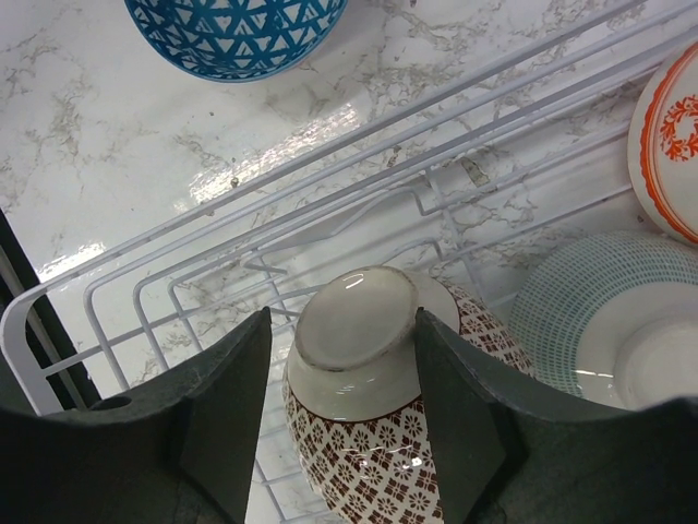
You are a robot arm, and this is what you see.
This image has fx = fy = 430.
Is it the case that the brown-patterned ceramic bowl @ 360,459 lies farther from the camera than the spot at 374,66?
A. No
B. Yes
A
